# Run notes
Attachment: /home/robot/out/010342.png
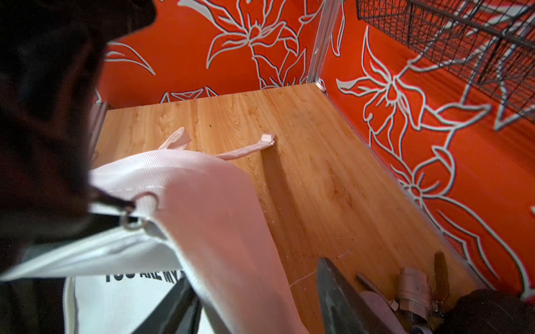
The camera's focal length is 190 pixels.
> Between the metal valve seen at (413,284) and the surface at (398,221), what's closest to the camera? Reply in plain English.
It looks like the metal valve seen at (413,284) is nearer.
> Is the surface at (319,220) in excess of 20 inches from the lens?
No.
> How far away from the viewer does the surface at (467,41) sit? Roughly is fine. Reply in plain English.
It's roughly 12 inches from the lens.
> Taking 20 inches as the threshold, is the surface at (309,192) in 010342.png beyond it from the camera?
No.
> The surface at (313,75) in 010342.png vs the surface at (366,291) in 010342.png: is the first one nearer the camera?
No.
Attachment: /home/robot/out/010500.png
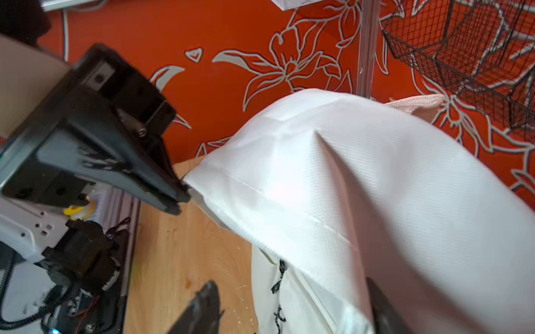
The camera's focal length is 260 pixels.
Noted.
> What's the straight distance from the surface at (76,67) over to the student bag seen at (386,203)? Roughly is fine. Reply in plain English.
8 inches
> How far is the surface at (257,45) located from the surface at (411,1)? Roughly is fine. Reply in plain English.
Around 15 inches.
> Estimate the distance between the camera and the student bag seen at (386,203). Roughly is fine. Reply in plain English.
Somewhere near 4 inches.
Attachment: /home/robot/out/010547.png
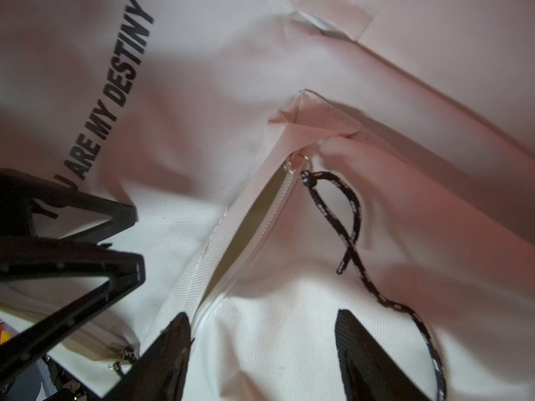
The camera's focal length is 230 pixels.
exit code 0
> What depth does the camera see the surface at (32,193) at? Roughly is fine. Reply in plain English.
That's 6 inches.
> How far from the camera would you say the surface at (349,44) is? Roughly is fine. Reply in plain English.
Roughly 4 inches.
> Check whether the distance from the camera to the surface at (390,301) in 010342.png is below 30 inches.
Yes.
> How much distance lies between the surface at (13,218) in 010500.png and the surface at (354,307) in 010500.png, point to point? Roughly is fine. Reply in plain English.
They're about 21 inches apart.
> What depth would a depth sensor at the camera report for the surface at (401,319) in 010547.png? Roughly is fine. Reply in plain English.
About 5 inches from the camera.
